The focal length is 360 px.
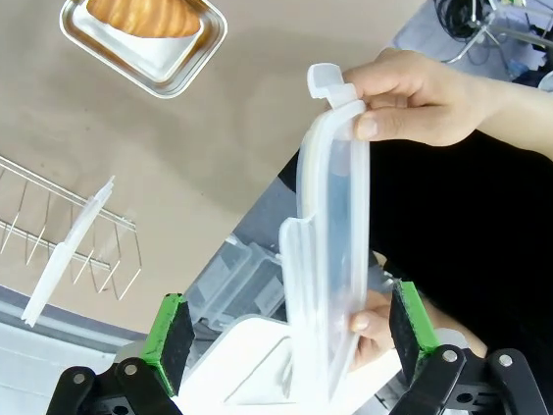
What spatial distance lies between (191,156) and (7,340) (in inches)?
62.92

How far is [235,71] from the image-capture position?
0.484m

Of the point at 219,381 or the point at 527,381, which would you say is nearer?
the point at 527,381

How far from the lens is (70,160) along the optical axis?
0.428 metres

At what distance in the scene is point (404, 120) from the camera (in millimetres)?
224

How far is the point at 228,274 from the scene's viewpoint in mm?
1824

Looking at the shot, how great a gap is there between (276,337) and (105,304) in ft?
1.498

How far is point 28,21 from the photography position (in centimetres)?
31.3

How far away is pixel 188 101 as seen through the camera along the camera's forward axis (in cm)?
47.5

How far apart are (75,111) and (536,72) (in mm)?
2751

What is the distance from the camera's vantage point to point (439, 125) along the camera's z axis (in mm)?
230

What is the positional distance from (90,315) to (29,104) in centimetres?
38.1

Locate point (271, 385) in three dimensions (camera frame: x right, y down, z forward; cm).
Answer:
(-1.9, 53.8, 99.5)

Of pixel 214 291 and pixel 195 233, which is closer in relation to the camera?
pixel 195 233

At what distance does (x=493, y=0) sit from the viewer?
159.7 cm

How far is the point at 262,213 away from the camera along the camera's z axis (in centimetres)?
186.4

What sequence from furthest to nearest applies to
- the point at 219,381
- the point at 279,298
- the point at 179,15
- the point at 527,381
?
the point at 279,298
the point at 219,381
the point at 179,15
the point at 527,381

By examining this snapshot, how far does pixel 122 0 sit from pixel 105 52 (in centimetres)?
7.7

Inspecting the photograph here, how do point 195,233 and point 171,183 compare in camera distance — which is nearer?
point 171,183

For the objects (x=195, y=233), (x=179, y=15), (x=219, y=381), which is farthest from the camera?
(x=219, y=381)

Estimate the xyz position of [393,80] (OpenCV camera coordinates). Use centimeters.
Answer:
(7.9, -8.6, 22.3)

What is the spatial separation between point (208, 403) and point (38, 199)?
0.741m

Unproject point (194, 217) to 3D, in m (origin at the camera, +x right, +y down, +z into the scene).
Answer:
(-0.134, 0.016, 0.575)
